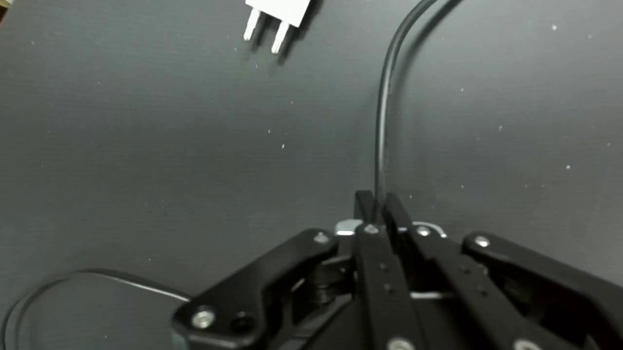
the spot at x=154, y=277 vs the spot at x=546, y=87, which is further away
the spot at x=154, y=277
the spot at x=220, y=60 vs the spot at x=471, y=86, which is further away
the spot at x=220, y=60
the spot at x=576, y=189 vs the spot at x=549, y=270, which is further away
the spot at x=576, y=189
